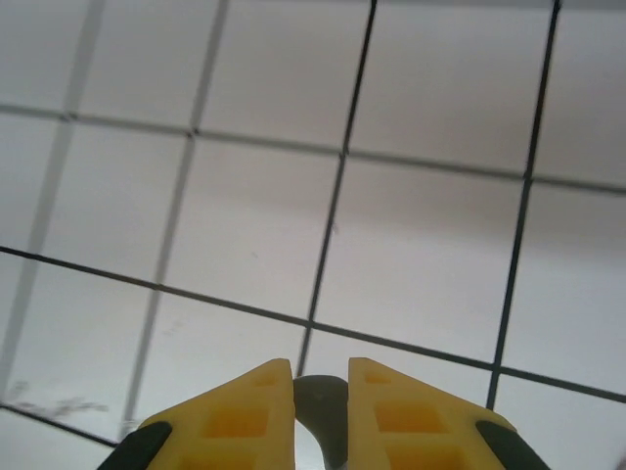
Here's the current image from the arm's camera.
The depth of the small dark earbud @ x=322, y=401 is 9 centimeters.
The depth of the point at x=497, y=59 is 21 centimeters.
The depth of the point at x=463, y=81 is 22 centimeters.
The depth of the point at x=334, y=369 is 21 centimeters.
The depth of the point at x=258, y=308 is 23 centimeters.
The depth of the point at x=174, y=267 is 24 centimeters.
